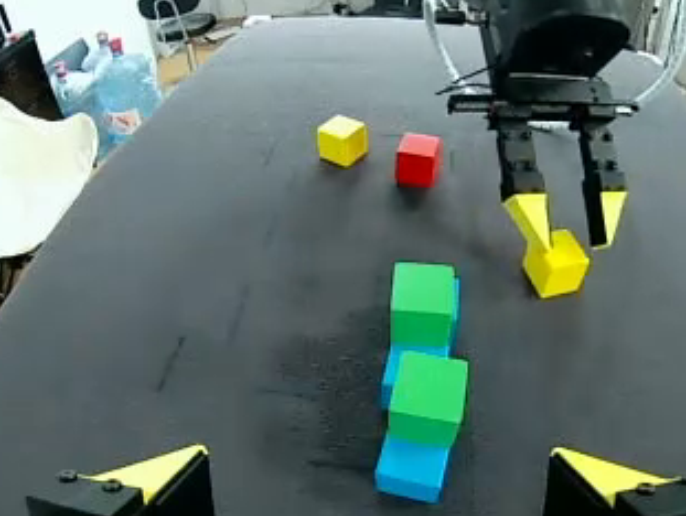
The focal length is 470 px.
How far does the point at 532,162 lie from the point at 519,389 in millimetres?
137

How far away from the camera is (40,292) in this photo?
0.320m

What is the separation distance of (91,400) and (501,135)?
0.307m

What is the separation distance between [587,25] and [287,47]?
1.601 feet

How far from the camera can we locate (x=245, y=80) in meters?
0.538

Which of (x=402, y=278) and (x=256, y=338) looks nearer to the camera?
(x=402, y=278)

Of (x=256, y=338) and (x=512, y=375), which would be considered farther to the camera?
(x=256, y=338)

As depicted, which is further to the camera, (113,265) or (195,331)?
(113,265)

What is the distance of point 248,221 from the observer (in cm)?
35.5

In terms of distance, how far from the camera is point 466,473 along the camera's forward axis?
214 millimetres

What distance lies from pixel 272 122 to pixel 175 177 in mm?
116

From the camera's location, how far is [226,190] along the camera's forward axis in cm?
38.5

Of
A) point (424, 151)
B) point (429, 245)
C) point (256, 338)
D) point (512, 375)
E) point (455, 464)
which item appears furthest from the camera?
point (424, 151)

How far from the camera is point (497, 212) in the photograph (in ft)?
1.136

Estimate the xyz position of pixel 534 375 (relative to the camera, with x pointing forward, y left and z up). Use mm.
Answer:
(248, -111, -68)

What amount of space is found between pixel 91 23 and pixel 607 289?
2712mm

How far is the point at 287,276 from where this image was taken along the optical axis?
12.35 inches

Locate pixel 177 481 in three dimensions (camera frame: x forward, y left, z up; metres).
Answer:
(0.087, 0.036, -0.047)

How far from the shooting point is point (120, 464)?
226mm

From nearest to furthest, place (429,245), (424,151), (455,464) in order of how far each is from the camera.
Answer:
1. (455,464)
2. (429,245)
3. (424,151)

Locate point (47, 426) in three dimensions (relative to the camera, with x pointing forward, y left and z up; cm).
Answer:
(24.1, 19.3, -10.4)

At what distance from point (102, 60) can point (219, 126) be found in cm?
176.4

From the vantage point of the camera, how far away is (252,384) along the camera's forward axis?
0.848 ft
